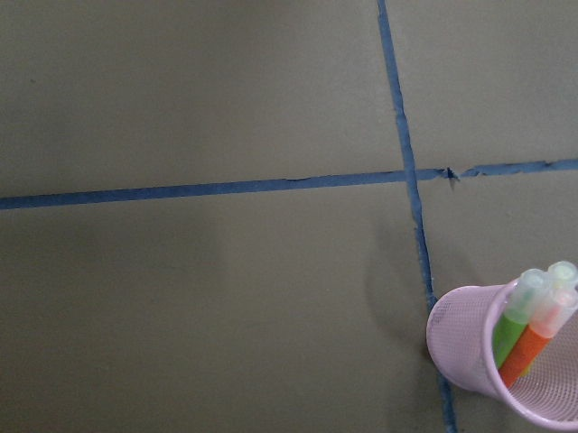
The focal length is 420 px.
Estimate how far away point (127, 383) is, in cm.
31.9
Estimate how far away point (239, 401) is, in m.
0.321
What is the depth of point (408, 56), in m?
0.392
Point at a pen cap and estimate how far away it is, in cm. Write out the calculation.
Location: (535, 283)
Opposite edges: (515, 321), (540, 270)
Size in the image = sqrt((540 - 515)^2 + (321 - 270)^2) = 57 px
Real size: about 3.4 cm
Depth = focal length * real size / size in the image = 420 * 3.4 / 57 = 25.1 cm
